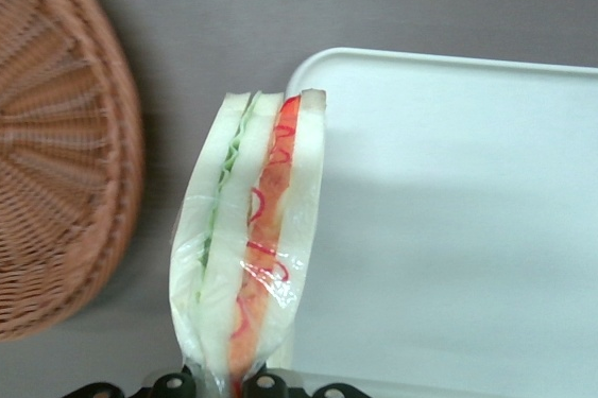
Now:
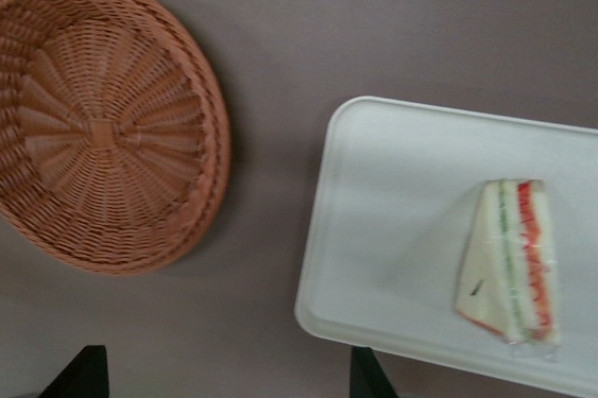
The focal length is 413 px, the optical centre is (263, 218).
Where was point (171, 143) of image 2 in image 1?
[60, 139]
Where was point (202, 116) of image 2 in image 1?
[103, 95]
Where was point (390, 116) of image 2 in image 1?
[372, 76]
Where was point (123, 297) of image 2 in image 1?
[19, 368]
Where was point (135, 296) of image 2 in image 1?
[35, 365]
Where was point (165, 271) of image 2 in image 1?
[74, 325]
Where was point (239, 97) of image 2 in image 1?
[155, 64]
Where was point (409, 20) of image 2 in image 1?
out of view
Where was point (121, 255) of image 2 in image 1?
out of view
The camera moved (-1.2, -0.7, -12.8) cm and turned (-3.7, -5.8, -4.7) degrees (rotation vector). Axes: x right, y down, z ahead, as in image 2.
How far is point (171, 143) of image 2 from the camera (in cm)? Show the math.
Same point in image 1: (60, 139)
Lens distortion: small
With the camera's turn undone = (60, 139) rotated by (3.7, 5.8, 4.7) degrees = (115, 101)
Disparity in x = 115 − 171 = -56 px
Pixels from centre = 115 − 263 = -148 px
Depth = (focal length × move right − pixels from centre × move ahead) / disparity = (413 × (-1.2) − (-148) × (-12.8)) / (-56) = (-495.6 − 1894.4) / (-56) = -2390 / (-56) = 42.7 cm
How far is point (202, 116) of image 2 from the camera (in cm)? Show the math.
Same point in image 1: (103, 95)
Lens distortion: small
With the camera's turn undone = (103, 95) rotated by (3.7, 5.8, 4.7) degrees = (158, 59)
Disparity in y = 59 − 116 = -57 px
Pixels from centre = 59 − 218 = -159 px
Depth = (focal length × move down − pixels from centre × move ahead) / disparity = (413 × (-0.7) − (-159) × (-12.8)) / (-57) = (-289.1 − 2035.2) / (-57) = -2324.3 / (-57) = 40.8 cm
